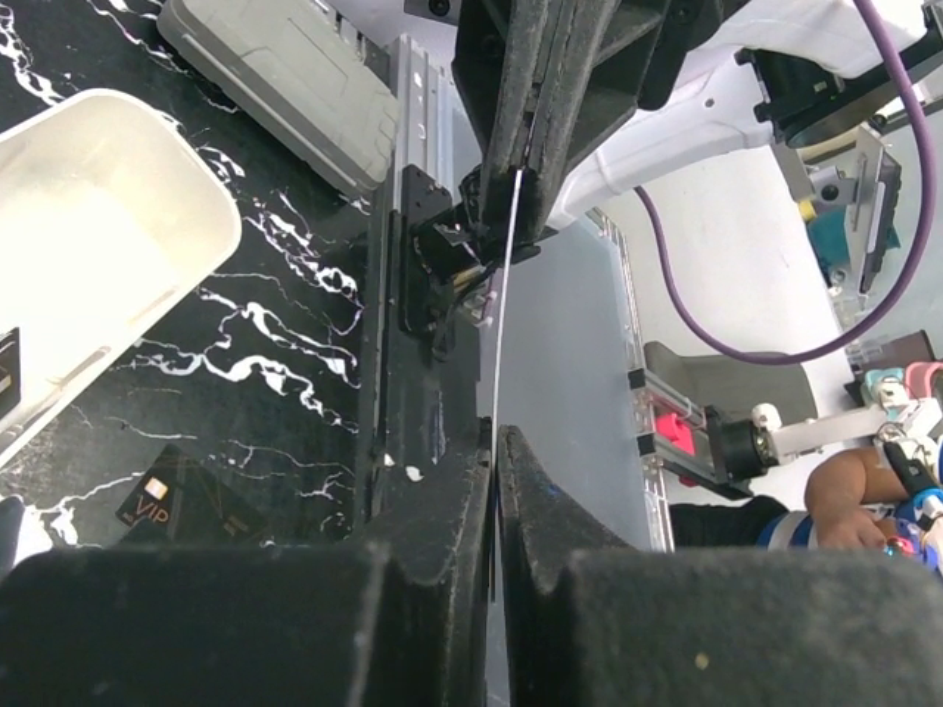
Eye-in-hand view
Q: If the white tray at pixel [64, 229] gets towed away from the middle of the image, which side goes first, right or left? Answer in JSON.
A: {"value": "left"}
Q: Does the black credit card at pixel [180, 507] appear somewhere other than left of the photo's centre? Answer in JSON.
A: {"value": "no"}
